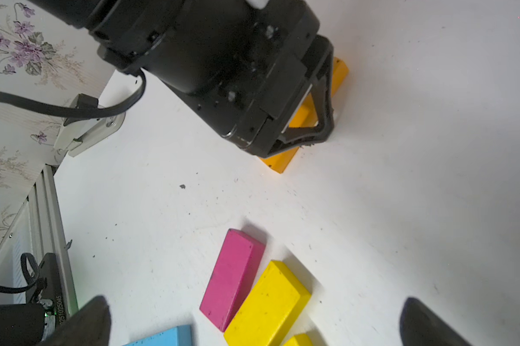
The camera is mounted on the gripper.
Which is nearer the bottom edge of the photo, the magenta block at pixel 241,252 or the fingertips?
The fingertips are closer to the bottom edge than the magenta block at pixel 241,252.
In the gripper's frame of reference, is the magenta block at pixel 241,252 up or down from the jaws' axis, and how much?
Go 2.7 in down.
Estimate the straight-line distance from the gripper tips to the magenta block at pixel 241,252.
That's about 4.6 in.
